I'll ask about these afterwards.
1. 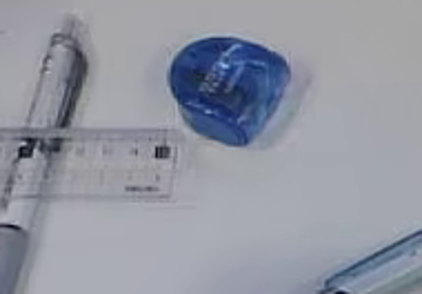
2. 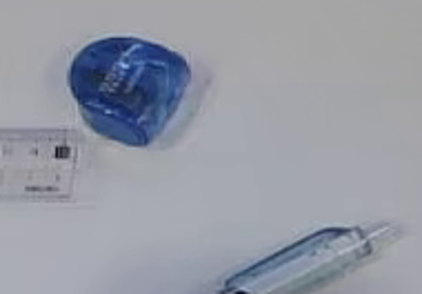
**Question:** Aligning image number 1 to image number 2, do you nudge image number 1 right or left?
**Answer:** Left

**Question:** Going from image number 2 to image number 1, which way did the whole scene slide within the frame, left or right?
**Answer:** Right

